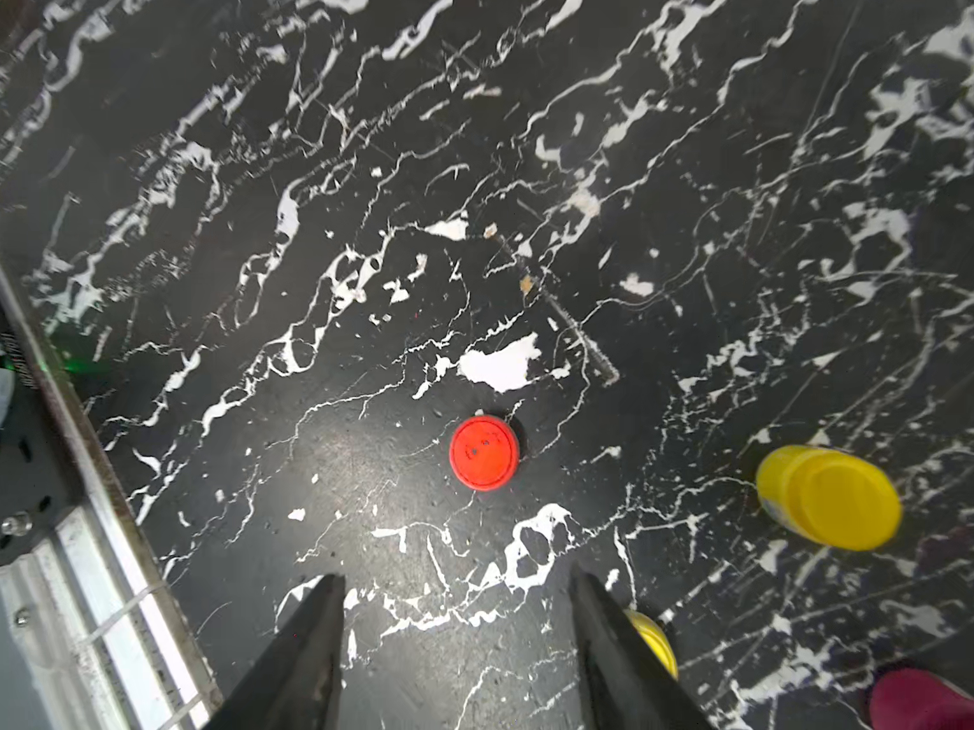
How wide does the red lid measure?
Close to 34 mm.

Can you estimate how far the magenta pot located at (924, 700) is from the red lid located at (483, 454)?
Somewhere around 180 mm.

What is the depth value of the yellow pot located at (824, 495)?
Somewhere near 154 mm.

